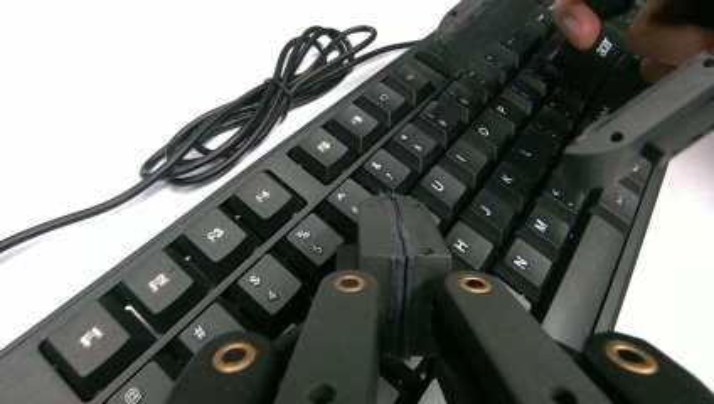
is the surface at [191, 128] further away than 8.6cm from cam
Yep
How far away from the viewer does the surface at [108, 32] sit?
18cm
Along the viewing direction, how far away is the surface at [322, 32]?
19cm
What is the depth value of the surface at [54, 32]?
17cm
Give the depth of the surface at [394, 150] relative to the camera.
14cm
